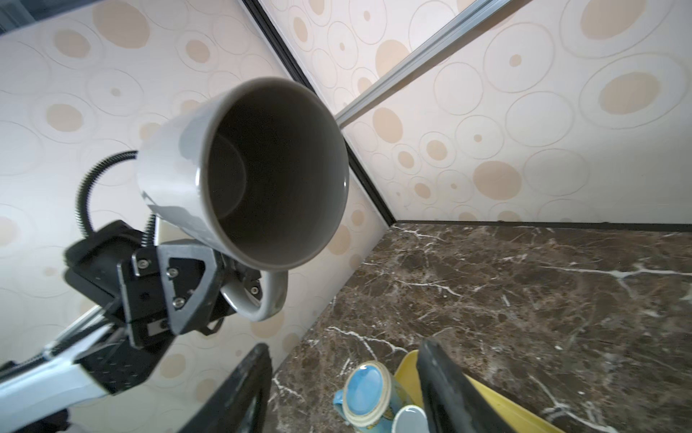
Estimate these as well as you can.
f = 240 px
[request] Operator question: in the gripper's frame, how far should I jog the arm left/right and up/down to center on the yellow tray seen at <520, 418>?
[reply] Right by 23.3 centimetres, then down by 28.2 centimetres.
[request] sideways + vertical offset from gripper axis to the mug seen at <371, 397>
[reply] Right by 3.9 centimetres, then down by 28.3 centimetres.
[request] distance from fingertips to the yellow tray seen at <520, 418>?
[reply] 38.1 centimetres.
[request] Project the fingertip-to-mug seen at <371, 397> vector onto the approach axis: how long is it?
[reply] 13.4 centimetres.
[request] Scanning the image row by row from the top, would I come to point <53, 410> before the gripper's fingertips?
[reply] No.
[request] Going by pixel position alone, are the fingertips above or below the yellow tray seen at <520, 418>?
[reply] Above.
